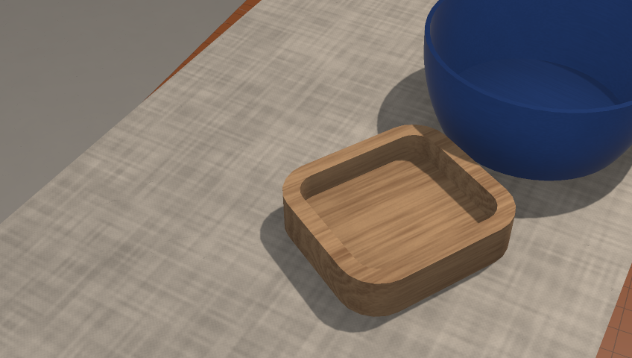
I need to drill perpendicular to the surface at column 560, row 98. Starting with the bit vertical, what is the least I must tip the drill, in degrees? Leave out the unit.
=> 0
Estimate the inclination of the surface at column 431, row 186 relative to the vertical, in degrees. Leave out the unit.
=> 90
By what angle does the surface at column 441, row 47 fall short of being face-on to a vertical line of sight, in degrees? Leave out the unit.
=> 78
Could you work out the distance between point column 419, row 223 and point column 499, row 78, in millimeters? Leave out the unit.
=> 130
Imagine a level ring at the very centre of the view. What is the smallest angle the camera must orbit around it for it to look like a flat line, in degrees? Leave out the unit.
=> 43
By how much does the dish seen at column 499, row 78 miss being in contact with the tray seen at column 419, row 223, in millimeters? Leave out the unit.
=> 8
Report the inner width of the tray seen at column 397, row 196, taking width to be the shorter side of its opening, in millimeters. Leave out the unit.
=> 65
